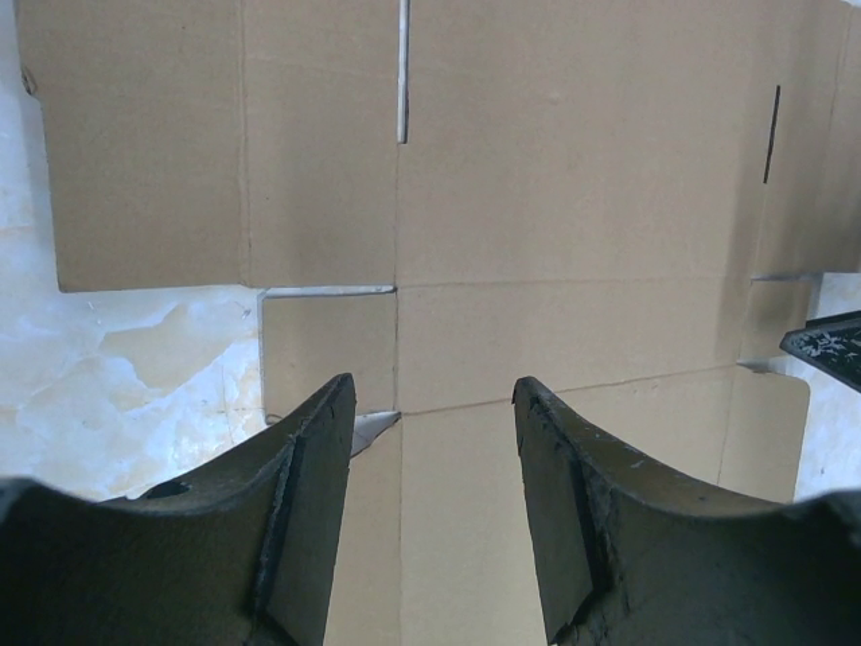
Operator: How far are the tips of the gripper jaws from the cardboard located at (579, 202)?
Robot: 16.5 centimeters
